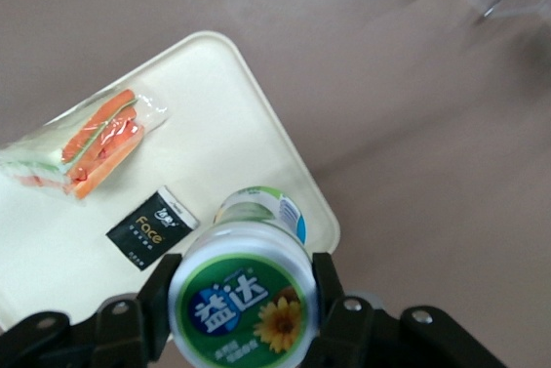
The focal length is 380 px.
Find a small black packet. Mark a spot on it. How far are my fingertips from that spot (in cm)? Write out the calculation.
Where the fingertips would meet: pixel (249, 267), depth: about 15.5 cm
Small black packet: pixel (162, 221), depth: about 37.2 cm
Ahead = object depth - fingertip depth = 37.2 - 15.5 = 21.7 cm
Right of the fingertips: about -10.0 cm
Down from the fingertips: about 2.9 cm
Distance = sqrt(ahead^2 + right^2 + down^2) = sqrt(21.7^2 + (-10.0)^2 + 2.9^2) = 24.1 cm
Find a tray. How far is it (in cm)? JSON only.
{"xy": [36, 252], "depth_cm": 40.6}
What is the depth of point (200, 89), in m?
0.376
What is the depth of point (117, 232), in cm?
37.5
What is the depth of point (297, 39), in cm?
37.0
